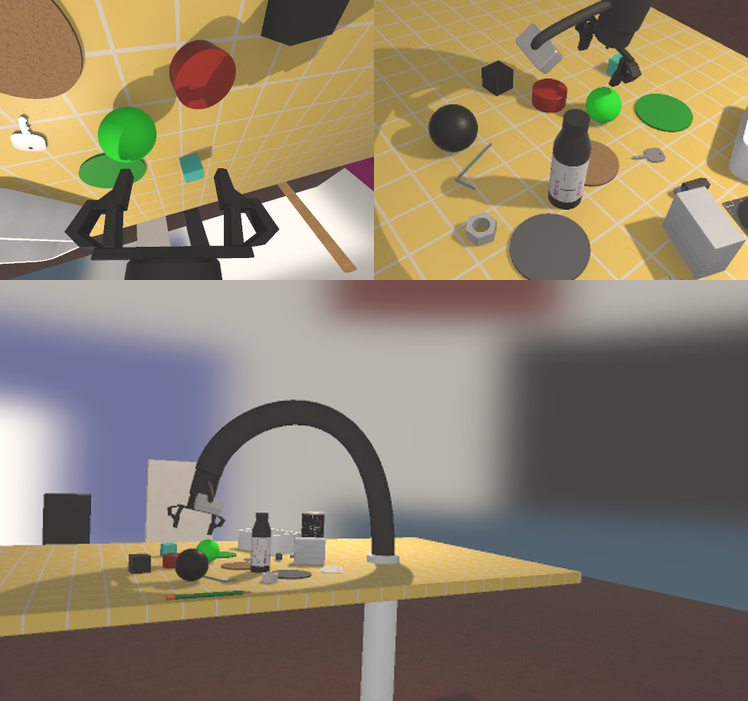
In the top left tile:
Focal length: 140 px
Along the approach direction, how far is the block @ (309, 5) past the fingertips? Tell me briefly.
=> Still 6.9 cm.
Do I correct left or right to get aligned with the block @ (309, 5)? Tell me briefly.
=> right
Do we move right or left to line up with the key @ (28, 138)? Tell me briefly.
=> Left, that's it.
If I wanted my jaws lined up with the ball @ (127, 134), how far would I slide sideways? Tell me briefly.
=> Looks like 3.9 cm left.
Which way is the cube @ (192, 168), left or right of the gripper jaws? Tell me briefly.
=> From what I can see, right.
